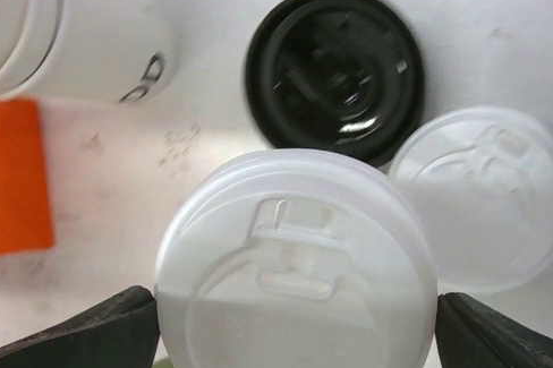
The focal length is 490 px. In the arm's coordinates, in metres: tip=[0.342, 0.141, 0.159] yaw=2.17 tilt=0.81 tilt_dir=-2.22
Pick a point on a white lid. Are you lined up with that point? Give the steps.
White lid: at (297, 277)
Going straight down, the gripper lands at: (295, 297)
Offset right in the image ≈ 0.006 m
Offset up in the image ≈ 0.009 m
Image right, in the arm's axes = (cos(yaw), sin(yaw)) = (cos(2.17), sin(2.17)) = (-0.564, 0.826)
Image up, in the arm's axes = (-sin(yaw), cos(yaw)) = (-0.826, -0.564)
Move = offset right × image right + offset up × image up = 0.006 × (-0.564, 0.826) + 0.009 × (-0.826, -0.564) = (-0.011, 0.000) m
Target = tip + move = (0.342, 0.141) + (-0.011, 0.000) = (0.331, 0.141) m
Length of the move = √((-0.011)² + 0.000²) = 0.011 m
Lined up (within 0.02 m)? 0.011 < 0.02, so yes
